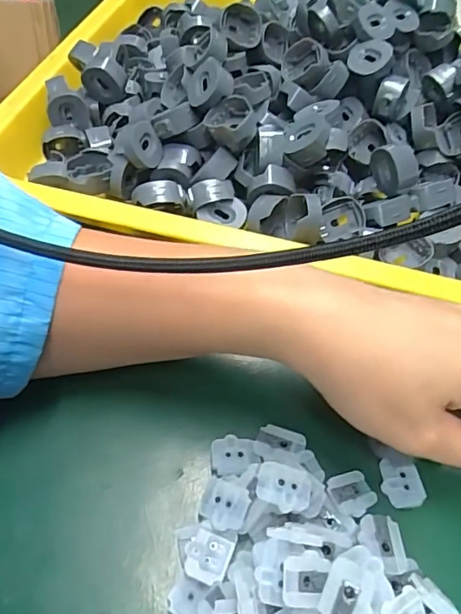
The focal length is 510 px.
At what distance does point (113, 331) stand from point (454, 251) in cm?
19.6

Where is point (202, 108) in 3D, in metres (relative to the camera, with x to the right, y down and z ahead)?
(-0.016, -0.113, 0.287)

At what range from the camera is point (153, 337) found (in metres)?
0.208

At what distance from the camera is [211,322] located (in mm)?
197

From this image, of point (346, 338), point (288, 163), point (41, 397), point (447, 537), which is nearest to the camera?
point (346, 338)

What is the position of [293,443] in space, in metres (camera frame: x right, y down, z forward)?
(0.028, 0.061, 0.225)

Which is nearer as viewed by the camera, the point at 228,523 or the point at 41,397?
the point at 228,523

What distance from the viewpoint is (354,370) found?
18.3 centimetres

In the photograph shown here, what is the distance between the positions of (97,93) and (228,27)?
0.314ft

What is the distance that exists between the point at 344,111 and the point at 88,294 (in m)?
0.220

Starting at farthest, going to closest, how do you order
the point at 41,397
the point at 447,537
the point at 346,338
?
the point at 41,397 > the point at 447,537 > the point at 346,338

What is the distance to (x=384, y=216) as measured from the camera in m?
0.278

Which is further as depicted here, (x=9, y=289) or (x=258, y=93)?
(x=258, y=93)

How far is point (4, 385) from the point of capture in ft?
0.687

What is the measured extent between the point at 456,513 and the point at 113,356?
0.161 metres

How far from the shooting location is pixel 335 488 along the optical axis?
0.692ft

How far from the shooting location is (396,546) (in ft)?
0.654

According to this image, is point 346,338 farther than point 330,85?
No

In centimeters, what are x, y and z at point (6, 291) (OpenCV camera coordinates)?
(-8.6, -0.6, 19.5)

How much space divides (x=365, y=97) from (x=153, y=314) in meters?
0.225

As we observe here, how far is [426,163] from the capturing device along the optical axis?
1.052 feet

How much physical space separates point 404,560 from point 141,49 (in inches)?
15.42

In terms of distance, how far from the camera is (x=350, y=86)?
12.67 inches
